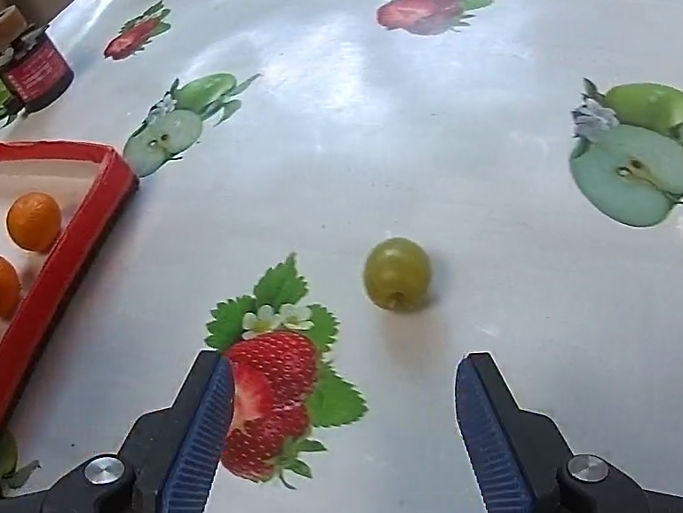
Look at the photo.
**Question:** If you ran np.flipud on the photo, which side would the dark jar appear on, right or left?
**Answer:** Left.

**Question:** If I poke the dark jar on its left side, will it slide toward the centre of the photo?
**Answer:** Yes.

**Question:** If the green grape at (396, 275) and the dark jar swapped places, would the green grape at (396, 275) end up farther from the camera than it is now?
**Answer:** Yes.

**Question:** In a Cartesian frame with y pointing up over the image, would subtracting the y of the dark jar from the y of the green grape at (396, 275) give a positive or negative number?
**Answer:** Negative.

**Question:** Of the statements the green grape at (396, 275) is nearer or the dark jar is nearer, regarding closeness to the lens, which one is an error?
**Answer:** The dark jar is nearer.

